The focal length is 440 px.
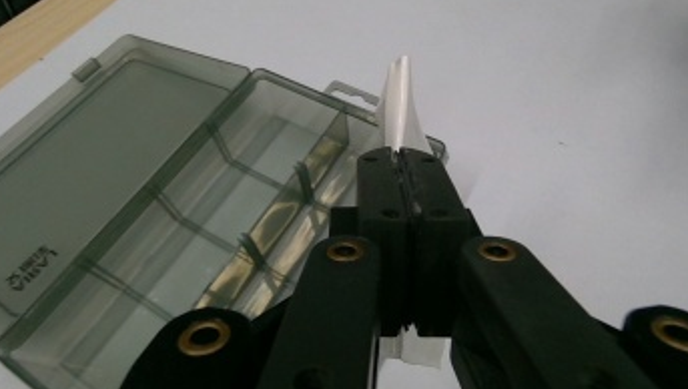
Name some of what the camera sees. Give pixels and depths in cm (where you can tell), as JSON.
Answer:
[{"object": "packet", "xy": [400, 105]}, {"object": "box", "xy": [143, 195], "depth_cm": 23.7}]

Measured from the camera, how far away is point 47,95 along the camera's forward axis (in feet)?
1.066

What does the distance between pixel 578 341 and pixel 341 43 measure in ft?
1.031

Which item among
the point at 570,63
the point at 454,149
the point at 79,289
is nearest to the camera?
the point at 79,289

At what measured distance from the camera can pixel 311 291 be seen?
2.57 inches

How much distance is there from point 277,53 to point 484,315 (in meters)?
0.304

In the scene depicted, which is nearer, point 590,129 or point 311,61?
point 590,129

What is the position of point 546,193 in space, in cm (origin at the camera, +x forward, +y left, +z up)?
(26.0, -12.4, 0.1)

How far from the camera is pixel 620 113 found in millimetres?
287

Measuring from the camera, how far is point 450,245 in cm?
8.1

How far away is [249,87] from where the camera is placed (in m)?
0.272

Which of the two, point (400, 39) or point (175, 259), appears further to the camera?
point (400, 39)

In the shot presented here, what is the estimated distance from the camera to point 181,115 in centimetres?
30.3

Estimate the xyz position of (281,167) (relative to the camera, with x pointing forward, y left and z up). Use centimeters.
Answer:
(28.2, 3.9, 1.7)

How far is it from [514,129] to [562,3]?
14.7 cm

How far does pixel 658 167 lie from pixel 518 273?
0.863 feet

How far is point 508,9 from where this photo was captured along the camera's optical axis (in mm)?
346

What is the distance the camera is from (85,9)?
375 mm
